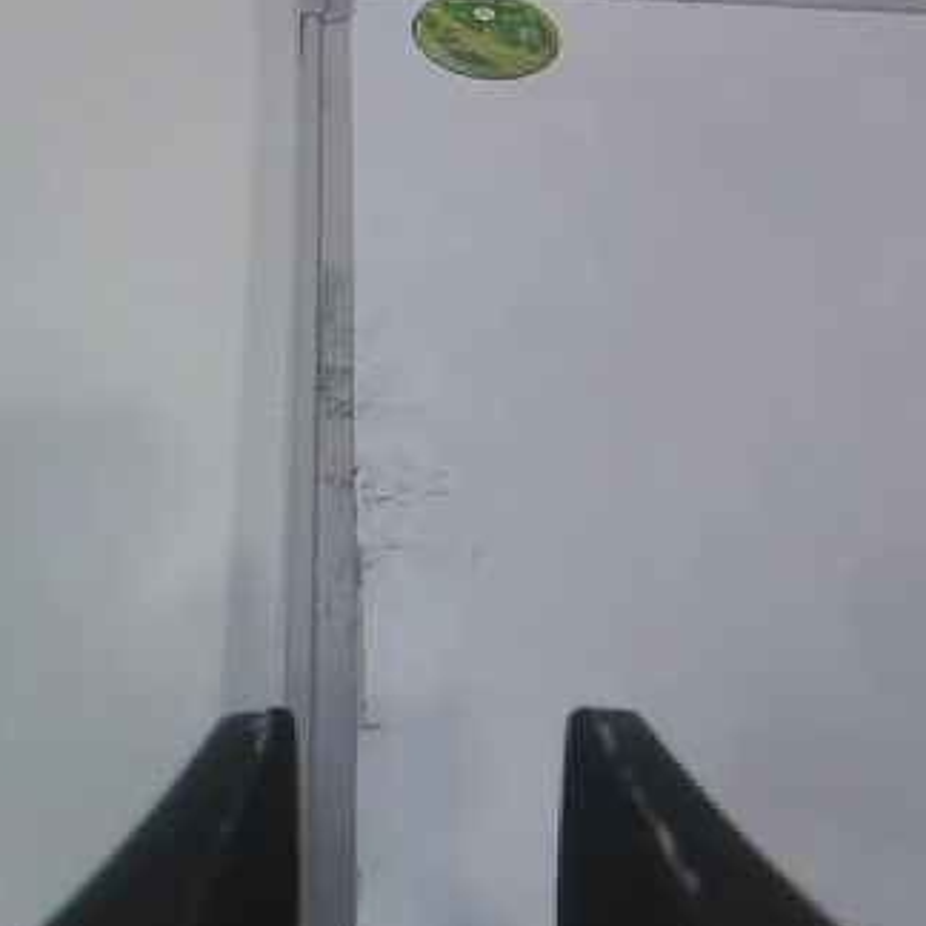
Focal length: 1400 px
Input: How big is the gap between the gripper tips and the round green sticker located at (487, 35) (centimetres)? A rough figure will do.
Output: 41 centimetres.
